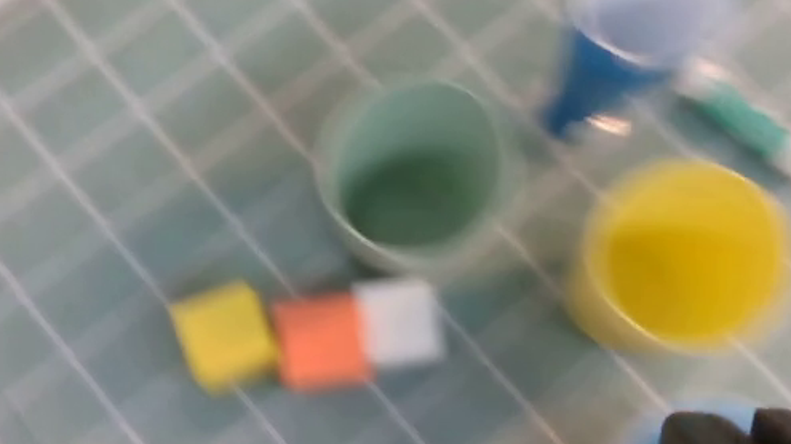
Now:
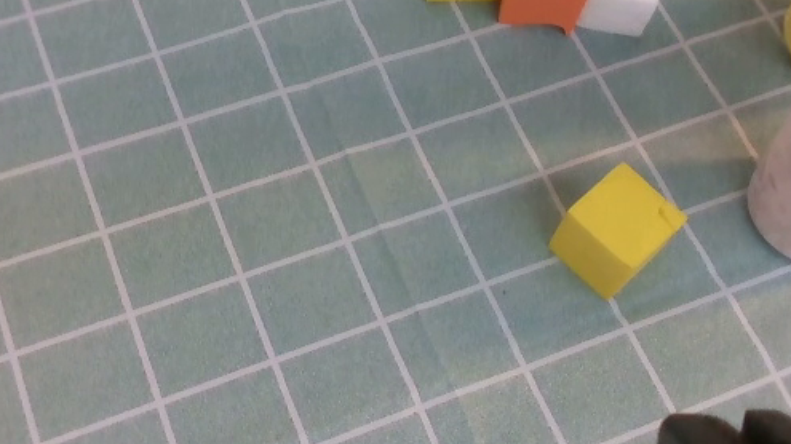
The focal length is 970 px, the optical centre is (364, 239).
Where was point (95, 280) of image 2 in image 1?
out of view
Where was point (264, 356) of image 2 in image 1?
out of view
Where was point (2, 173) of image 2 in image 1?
out of view
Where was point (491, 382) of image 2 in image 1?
out of view
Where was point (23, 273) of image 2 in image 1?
out of view
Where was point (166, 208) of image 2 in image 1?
out of view
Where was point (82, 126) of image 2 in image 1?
out of view
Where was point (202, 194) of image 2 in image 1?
out of view
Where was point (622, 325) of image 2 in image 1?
out of view
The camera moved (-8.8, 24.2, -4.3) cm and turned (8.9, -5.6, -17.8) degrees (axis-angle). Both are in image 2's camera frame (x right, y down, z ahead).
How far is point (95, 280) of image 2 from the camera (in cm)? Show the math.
Match in image 1: out of view, so can't triangulate
Depth by eye ≈ 40.9 cm
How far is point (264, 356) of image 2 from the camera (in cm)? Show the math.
Match in image 1: out of view, so can't triangulate
Depth by eye ≈ 39.6 cm
